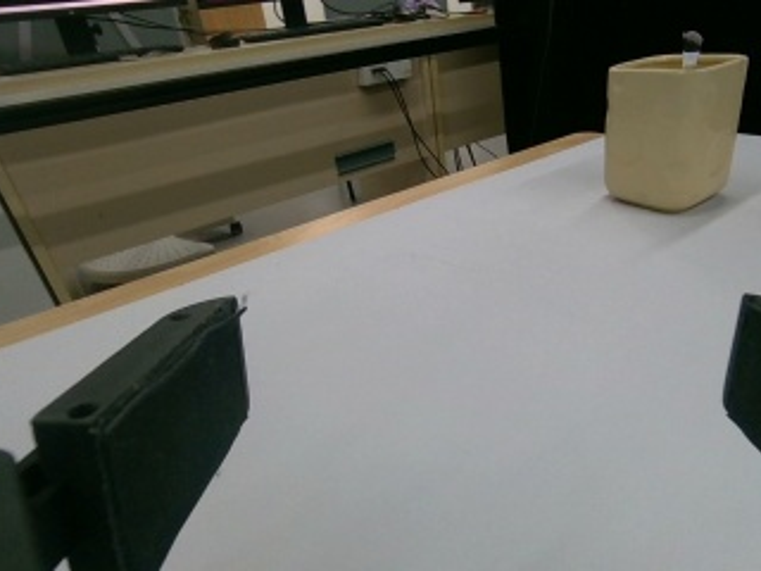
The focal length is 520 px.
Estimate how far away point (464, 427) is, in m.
0.235
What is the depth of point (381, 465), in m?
0.221
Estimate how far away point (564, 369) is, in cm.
26.2
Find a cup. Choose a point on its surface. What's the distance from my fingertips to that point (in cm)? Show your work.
Where the fingertips would meet: pixel (472, 319), depth ~ 11.4 cm
Cup: pixel (674, 129), depth ~ 38.1 cm
Forward = object depth - fingertip depth = 38.1 - 11.4 = 26.7 cm
Right of the fingertips ~ 17.2 cm
Down from the fingertips ~ -12.3 cm
Straight-line distance = sqrt(forward**2 + right**2 + down**2) = sqrt(26.7**2 + 17.2**2 + (-12.3)**2) = 34.1 cm
